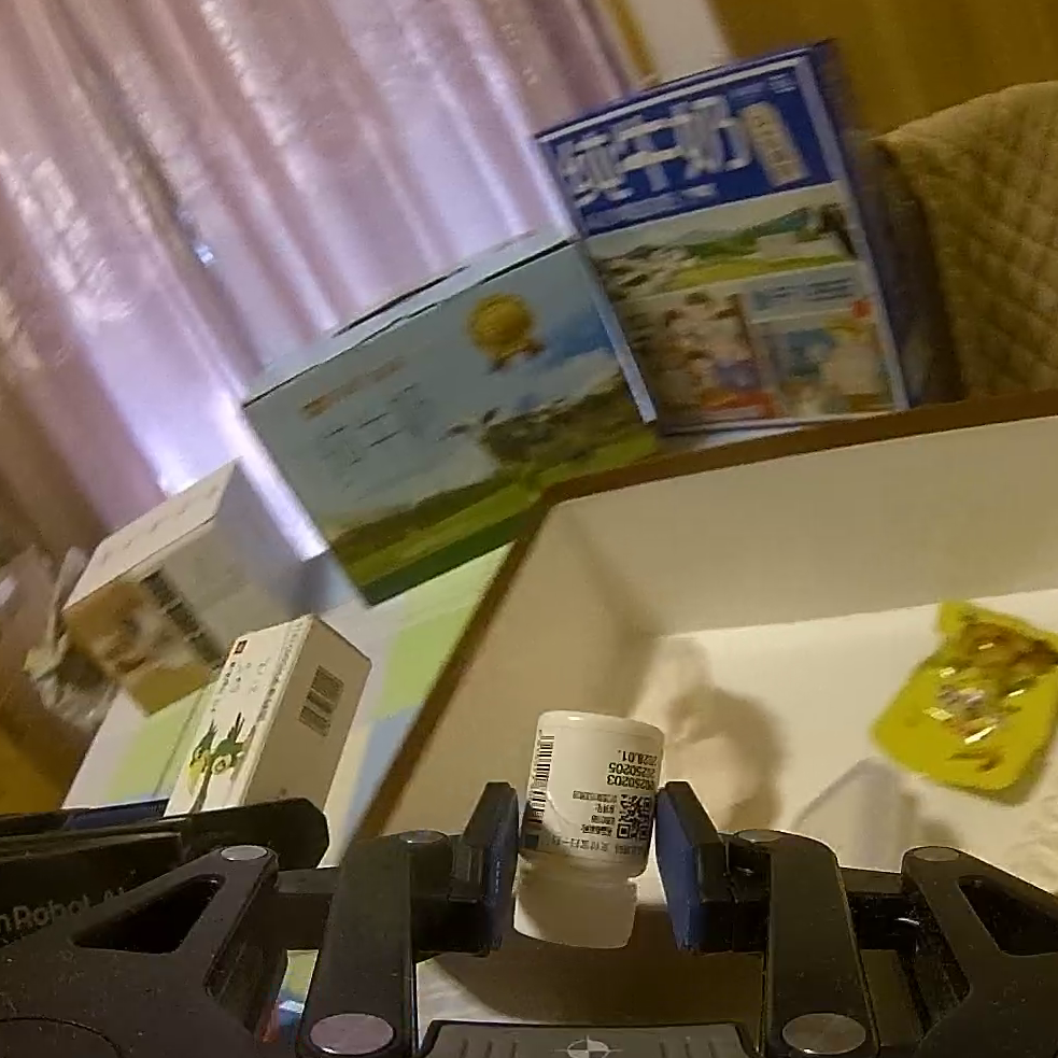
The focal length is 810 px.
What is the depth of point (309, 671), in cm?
21.0
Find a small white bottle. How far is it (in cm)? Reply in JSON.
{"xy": [597, 765], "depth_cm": 14.0}
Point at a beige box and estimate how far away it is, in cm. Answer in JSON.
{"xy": [274, 721], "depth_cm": 19.7}
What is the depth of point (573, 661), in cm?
43.3
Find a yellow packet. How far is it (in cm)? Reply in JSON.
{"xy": [979, 707], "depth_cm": 33.4}
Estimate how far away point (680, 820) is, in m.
0.118
